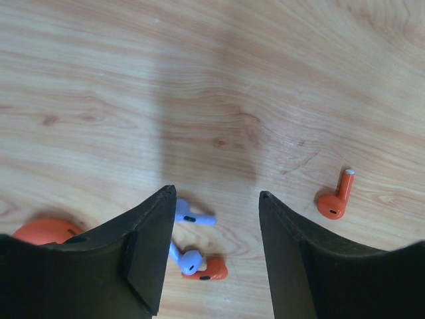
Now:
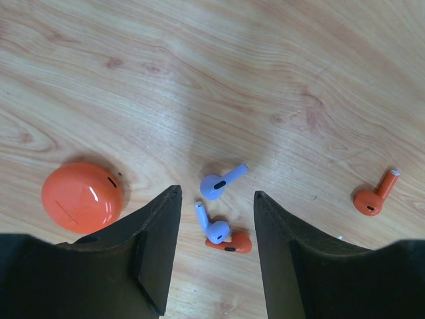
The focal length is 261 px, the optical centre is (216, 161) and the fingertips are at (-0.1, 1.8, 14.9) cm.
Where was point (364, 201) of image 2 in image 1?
[326, 206]
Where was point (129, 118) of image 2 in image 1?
[78, 168]
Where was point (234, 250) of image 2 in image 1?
[209, 279]
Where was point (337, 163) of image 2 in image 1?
[290, 173]
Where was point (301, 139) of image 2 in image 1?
[248, 156]
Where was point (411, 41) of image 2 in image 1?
[326, 45]
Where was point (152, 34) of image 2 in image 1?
[79, 87]
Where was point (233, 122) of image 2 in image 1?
[177, 153]
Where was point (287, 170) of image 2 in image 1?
[243, 189]
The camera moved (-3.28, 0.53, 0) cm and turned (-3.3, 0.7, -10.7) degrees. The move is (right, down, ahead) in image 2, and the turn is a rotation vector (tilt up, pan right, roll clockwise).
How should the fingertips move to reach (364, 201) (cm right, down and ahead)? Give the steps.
In image 1: (326, 206)
Lens distortion: small
Without the rotation = (326, 206) rotated by (3.3, -0.7, 10.7) degrees = (312, 210)
Parallax in x = 312 - 364 = -52 px
Pixels from centre = 312 - 216 = 96 px
Depth = (focal length * move right - pixels from centre * move ahead) / parallax = (261 * (-3.28) - 96 * 0) / (-52) = (-856.08 - 0) / (-52) = -856.08 / (-52) = 16.5 cm
Right of the camera: about 9.5 cm
Down from the camera: about 2.6 cm
Offset = (right, down, depth) - fingertips = (9.5, 2.6, 16.5) - (-0.1, 1.8, 14.9) = (9.6, 0.8, 1.6) cm
Between the fingers? no
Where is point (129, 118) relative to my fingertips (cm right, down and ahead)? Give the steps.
In image 1: (78, 168)
Lens distortion: small
Without the rotation = (78, 168) rotated by (3.3, -0.7, 10.7) degrees = (76, 127)
Parallax in x = 76 - 129 = -53 px
Pixels from centre = 76 - 216 = -140 px
Depth = (focal length * move right - pixels from centre * move ahead) / parallax = (261 * (-3.28) - (-140) * 0) / (-53) = (-856.08 - 0) / (-53) = -856.08 / (-53) = 16.2 cm
Right of the camera = (x - centre x) * depth / focal length = (129 - 216) * 16.2 / 261 = -5.4 cm
Down from the camera = (y - centre y) * depth / focal length = (118 - 161) * 16.2 / 261 = -2.7 cm
Offset = (right, down, depth) - fingertips = (-5.4, -2.7, 16.2) - (-0.1, 1.8, 14.9) = (-5.3, -4.5, 1.3) cm
Between the fingers? no
